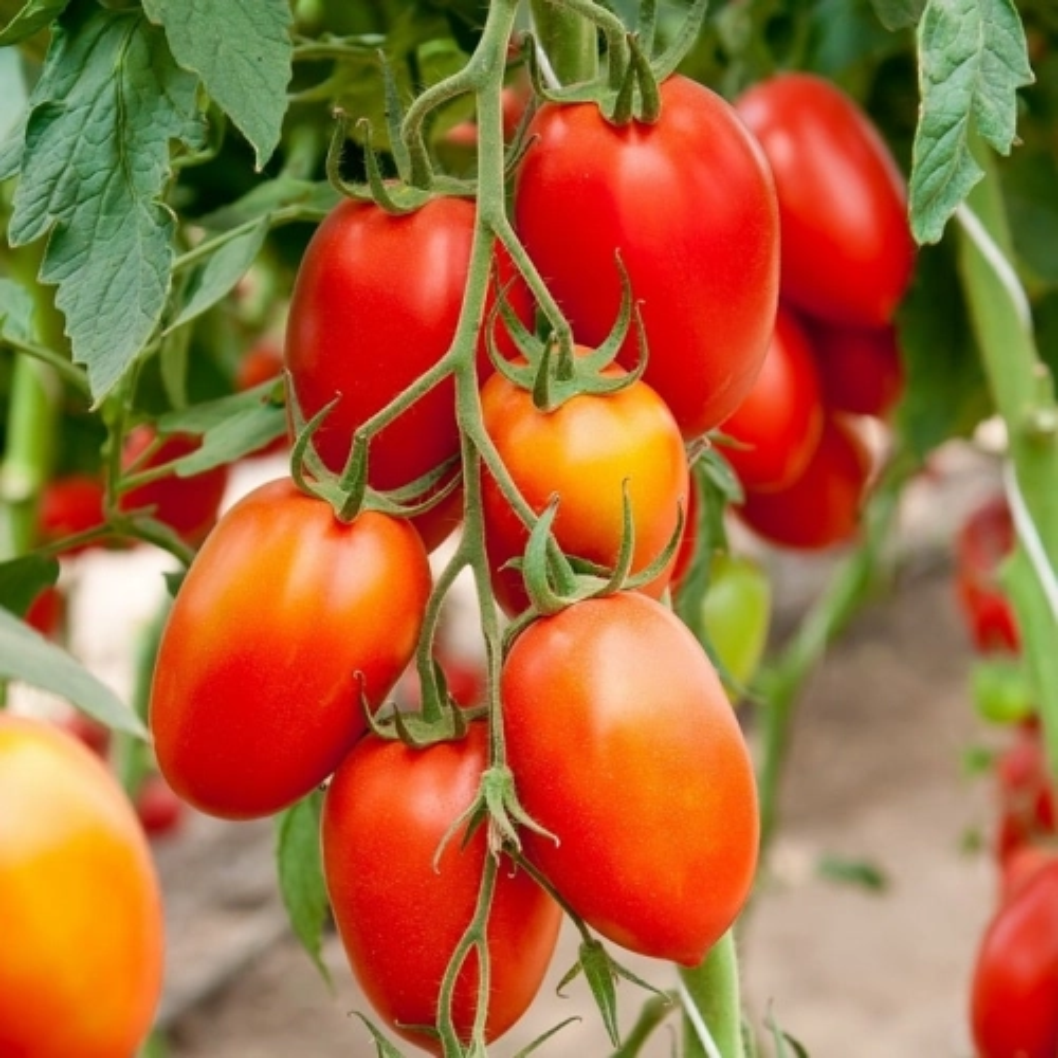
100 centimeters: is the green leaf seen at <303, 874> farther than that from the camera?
no
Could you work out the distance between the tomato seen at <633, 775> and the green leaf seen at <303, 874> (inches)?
approx. 7 inches
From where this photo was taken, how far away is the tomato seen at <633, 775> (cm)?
approx. 53 centimeters
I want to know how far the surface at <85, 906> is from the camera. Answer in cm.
approx. 55 centimeters
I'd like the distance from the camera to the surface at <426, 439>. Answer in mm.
approx. 564 millimeters
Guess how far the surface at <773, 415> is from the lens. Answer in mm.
approx. 769 millimeters
